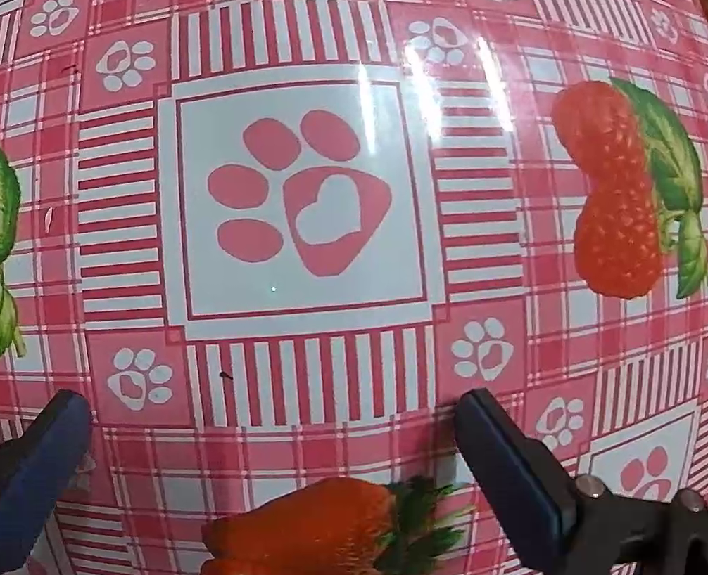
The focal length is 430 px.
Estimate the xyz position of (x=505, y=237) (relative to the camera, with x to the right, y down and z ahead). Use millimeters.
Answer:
(46, -14, 124)

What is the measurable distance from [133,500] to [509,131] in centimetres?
16.3

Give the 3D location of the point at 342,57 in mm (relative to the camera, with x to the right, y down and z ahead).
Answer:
(-1, -68, 115)

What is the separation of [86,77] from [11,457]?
0.365ft

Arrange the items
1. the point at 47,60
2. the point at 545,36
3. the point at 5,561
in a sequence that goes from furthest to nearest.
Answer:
the point at 545,36 > the point at 47,60 > the point at 5,561

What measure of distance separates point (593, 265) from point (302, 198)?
0.10 m

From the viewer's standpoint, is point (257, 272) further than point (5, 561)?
Yes

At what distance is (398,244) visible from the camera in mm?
119

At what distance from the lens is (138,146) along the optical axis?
0.352ft

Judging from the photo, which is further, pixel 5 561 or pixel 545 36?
pixel 545 36

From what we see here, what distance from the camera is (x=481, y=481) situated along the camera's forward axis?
9.9cm

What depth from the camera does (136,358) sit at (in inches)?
4.29

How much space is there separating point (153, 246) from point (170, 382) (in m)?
0.04

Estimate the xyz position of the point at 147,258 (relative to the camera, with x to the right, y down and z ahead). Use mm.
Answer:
(-56, -8, 109)

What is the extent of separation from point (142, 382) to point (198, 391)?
1.7 centimetres

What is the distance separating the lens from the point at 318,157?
115mm

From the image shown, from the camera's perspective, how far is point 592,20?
131 millimetres

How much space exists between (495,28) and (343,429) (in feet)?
0.45

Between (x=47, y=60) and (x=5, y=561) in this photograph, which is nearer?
(x=5, y=561)

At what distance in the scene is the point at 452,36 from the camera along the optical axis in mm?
121

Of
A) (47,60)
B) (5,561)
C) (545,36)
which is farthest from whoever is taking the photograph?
(545,36)

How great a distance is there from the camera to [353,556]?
11.8 cm

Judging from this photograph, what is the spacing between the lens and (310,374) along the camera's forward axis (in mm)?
116
